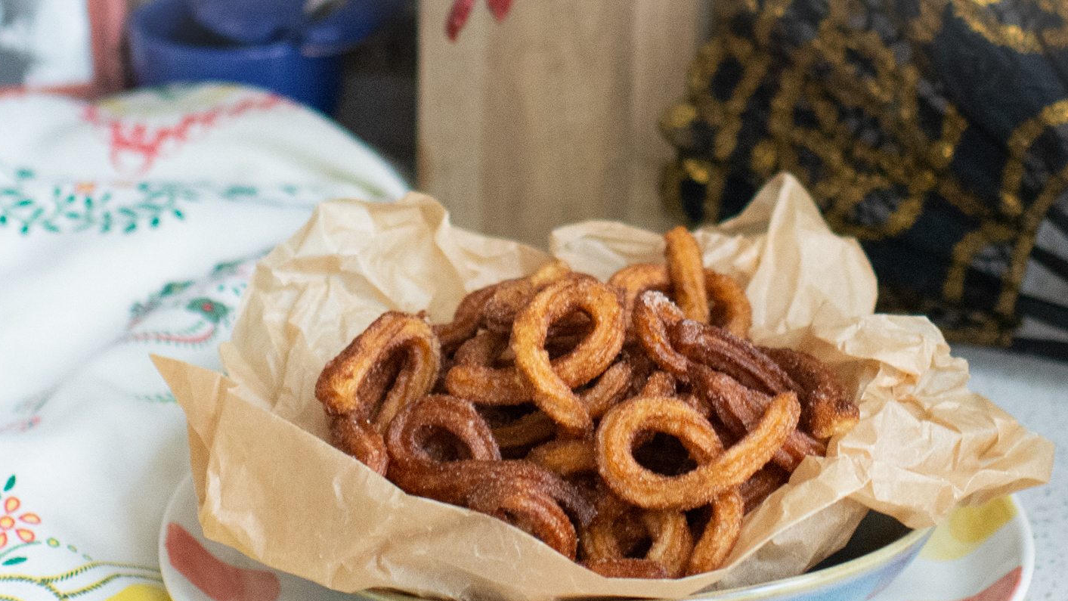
Judging by depth only, is the surface at (821, 509) nearer to the viewer than the surface at (592, 3)? Write 1 for yes and 0 for no. Answer: 1
Which one is deeper in the image, the surface at (605, 325) or the surface at (51, 323)? Answer: the surface at (51, 323)
Does the pile of churros sit beyond the 0.23 m mark from the camera? Write 1 for yes and 0 for no. Answer: 1
What's the 3D distance the surface at (821, 509) to the pile of churros at (590, 410) in m? Roughly is fine. Answer: 0.09 m
